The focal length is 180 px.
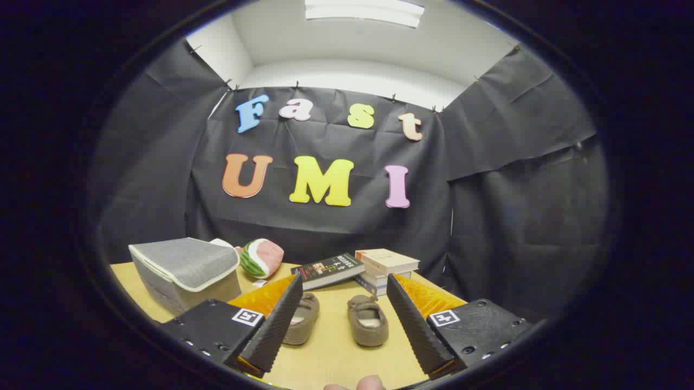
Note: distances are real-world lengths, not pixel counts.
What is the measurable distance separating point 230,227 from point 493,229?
147.2cm

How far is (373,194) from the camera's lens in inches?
40.58

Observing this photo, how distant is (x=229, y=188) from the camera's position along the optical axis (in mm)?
894

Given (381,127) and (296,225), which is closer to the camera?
(296,225)

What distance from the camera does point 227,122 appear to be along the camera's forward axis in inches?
36.95

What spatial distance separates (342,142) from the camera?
105.8 cm

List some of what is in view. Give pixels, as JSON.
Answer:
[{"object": "storage box", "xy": [184, 271]}]

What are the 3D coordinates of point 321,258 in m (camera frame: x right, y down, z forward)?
(-0.174, 0.394, 0.920)

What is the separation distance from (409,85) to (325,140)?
3.477 ft

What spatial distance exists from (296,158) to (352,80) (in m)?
0.967

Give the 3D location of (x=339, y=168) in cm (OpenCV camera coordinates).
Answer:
(-7.4, -19.8, 103.0)

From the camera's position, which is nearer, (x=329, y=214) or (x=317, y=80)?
(x=329, y=214)

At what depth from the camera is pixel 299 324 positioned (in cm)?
27.8

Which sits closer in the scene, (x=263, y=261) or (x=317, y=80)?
(x=263, y=261)

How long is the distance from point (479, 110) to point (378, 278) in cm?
116.9

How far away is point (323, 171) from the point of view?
3.322 feet

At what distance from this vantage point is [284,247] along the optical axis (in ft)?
2.922

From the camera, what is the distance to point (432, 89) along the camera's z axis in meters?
1.247
